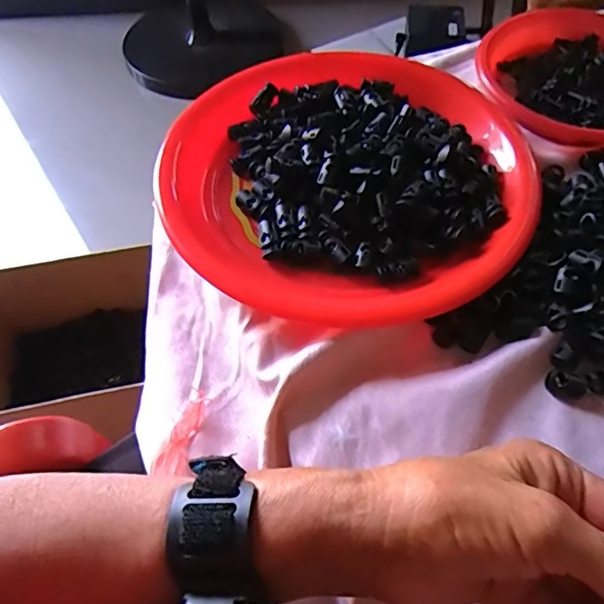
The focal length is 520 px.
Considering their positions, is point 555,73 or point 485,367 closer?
point 485,367

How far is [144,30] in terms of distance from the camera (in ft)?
4.198

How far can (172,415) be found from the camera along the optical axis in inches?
12.35

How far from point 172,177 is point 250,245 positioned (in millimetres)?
76

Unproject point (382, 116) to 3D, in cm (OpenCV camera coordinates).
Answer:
(6.0, -13.7, 38.5)

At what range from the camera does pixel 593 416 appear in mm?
291

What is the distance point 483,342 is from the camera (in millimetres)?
314

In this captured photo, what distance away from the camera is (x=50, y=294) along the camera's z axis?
0.783 m

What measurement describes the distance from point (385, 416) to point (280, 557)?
103mm

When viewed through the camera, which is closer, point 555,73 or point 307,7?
point 555,73

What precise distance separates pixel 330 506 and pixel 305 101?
312 mm

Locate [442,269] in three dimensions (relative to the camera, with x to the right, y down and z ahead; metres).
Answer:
(0.090, -0.021, 0.332)

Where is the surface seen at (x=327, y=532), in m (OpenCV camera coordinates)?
(0.010, 0.090, 0.203)

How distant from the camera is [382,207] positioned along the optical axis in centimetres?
34.4

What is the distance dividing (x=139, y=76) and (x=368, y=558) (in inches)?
51.18

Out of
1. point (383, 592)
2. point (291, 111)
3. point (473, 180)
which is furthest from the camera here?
point (291, 111)

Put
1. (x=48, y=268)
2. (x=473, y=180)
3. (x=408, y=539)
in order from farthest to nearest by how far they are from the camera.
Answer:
1. (x=48, y=268)
2. (x=473, y=180)
3. (x=408, y=539)

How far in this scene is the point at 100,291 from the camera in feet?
2.718

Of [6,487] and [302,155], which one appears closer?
[6,487]

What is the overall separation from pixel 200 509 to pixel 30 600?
0.265ft

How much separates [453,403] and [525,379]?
0.153 feet

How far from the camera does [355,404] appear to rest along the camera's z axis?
0.967 feet

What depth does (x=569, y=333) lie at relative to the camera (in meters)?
0.309
